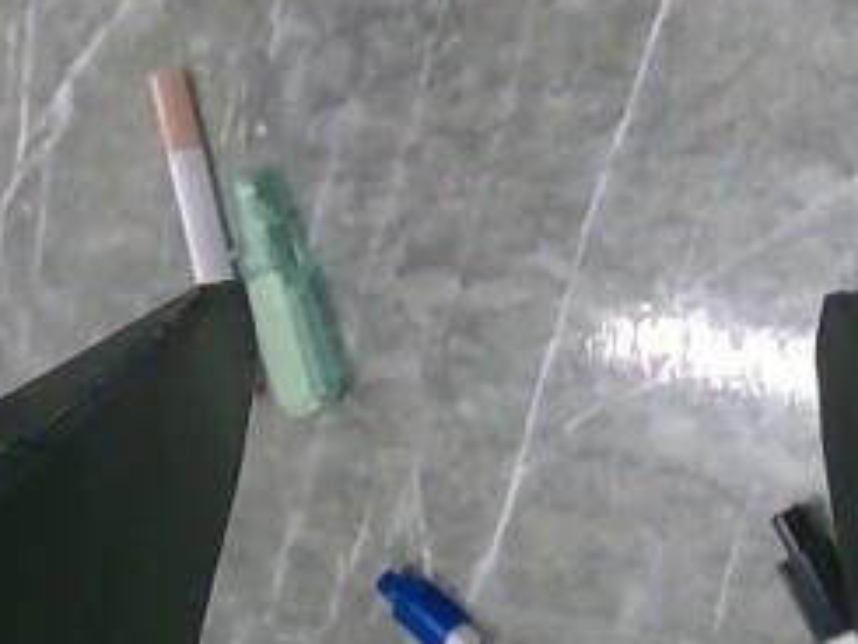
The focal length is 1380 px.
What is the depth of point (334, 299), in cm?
46.6
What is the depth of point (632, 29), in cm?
38.2
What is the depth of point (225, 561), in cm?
51.7
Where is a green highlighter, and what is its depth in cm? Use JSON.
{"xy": [295, 330], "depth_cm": 46.1}
